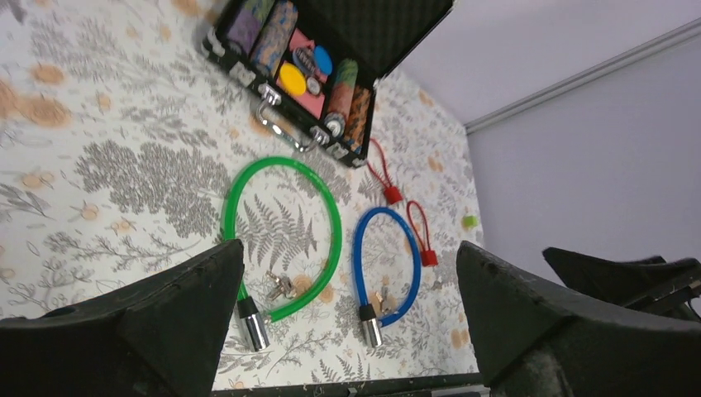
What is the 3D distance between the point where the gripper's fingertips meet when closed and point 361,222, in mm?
446

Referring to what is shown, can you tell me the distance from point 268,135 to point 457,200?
582mm

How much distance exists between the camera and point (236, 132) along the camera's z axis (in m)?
0.466

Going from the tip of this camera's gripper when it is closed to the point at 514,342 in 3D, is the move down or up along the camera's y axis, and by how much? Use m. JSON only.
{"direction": "down", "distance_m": 0.019}

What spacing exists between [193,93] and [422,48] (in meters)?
0.608

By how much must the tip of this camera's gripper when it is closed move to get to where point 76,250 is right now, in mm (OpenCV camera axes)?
(-236, 23, 154)

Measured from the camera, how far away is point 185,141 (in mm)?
409

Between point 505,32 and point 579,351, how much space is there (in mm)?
921

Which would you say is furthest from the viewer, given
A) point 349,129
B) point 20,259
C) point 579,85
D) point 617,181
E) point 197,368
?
point 579,85

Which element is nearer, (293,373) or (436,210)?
(293,373)

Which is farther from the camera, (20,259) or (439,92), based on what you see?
(439,92)

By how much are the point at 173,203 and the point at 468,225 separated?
2.414 ft

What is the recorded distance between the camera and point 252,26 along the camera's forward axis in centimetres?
48.0

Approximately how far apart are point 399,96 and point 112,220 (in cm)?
68.3

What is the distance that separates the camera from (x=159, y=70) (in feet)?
1.347

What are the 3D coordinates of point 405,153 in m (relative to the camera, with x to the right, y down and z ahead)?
(0.118, -0.109, 0.791)

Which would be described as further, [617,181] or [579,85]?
[579,85]

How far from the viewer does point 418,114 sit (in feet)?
2.976

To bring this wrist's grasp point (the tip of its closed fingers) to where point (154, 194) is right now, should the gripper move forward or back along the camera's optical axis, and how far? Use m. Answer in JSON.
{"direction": "forward", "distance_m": 0.217}

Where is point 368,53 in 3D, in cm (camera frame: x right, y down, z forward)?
(3.1, -28.7, 68.2)

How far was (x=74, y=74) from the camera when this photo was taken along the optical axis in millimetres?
342

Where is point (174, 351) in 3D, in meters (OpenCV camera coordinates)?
(-0.046, 0.039, 0.092)

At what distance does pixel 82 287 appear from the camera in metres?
0.299

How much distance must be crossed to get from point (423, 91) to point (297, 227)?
2.125 ft

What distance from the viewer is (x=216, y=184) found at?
423 millimetres

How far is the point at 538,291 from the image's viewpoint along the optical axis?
0.089 metres

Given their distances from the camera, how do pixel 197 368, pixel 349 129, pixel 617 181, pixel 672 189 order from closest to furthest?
1. pixel 197 368
2. pixel 349 129
3. pixel 672 189
4. pixel 617 181
